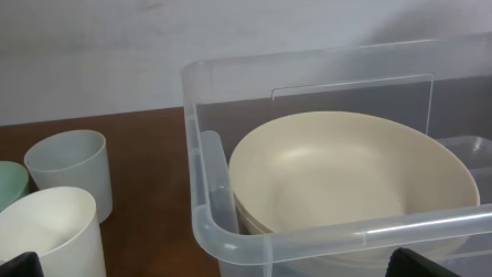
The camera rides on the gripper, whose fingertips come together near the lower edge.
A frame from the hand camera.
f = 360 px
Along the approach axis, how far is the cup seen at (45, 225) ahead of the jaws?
161 mm
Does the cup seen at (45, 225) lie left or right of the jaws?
left
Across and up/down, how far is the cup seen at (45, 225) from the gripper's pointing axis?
142 mm left, 117 mm down
